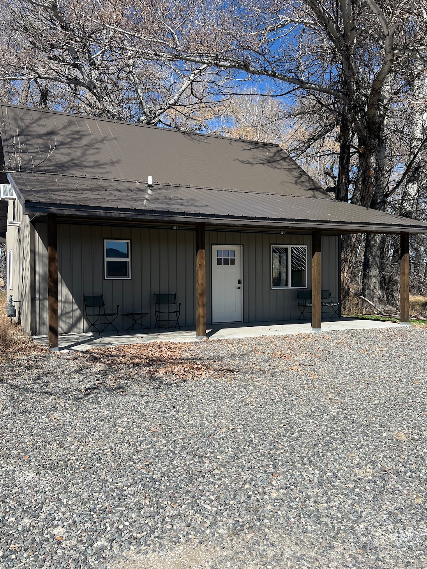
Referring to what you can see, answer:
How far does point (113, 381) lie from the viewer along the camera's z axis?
20.3 ft

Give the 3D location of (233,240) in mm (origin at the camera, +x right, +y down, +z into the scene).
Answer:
(494, -1106, 11755)

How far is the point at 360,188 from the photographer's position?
15.0m

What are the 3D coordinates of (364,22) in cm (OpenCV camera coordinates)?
(415, -722, 1280)

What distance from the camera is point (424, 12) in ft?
34.6

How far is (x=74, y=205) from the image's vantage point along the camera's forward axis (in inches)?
299

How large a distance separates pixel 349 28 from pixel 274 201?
5795 mm

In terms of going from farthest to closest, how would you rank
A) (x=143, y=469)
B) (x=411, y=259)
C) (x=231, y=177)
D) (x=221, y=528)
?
(x=411, y=259) → (x=231, y=177) → (x=143, y=469) → (x=221, y=528)

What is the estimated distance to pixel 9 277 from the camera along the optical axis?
45.3 feet

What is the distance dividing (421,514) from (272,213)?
24.2ft

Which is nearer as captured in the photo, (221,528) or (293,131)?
(221,528)

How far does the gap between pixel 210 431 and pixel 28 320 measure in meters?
6.70

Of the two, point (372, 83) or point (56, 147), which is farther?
point (372, 83)

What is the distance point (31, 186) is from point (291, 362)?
547 cm

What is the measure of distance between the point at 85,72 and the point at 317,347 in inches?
544

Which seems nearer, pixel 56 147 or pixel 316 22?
pixel 56 147

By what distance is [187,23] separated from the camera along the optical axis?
15467 millimetres

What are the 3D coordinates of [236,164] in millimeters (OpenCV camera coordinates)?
(658, -3416, 13255)

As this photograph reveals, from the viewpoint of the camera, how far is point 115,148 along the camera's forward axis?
464 inches

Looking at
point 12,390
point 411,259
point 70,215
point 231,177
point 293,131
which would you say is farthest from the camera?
point 293,131

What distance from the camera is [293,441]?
4129mm

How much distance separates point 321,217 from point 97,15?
421 inches

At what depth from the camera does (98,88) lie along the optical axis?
56.4 feet
